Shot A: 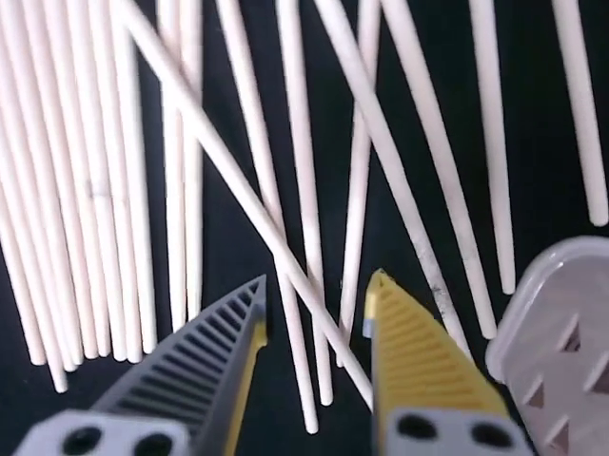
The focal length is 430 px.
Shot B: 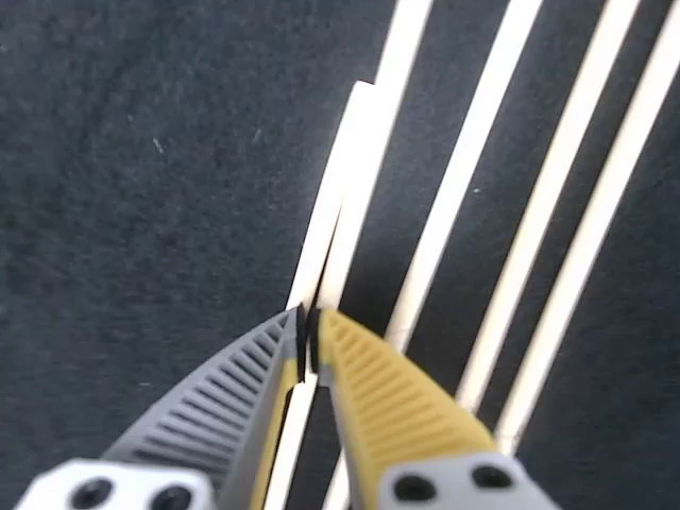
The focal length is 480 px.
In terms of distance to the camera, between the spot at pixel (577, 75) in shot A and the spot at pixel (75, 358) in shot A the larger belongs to the spot at pixel (75, 358) in shot A.
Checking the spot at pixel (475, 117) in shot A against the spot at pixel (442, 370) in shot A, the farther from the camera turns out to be the spot at pixel (475, 117) in shot A.
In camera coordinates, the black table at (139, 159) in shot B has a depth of 0.106 meters.
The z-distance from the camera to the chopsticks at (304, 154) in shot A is 0.128 meters.
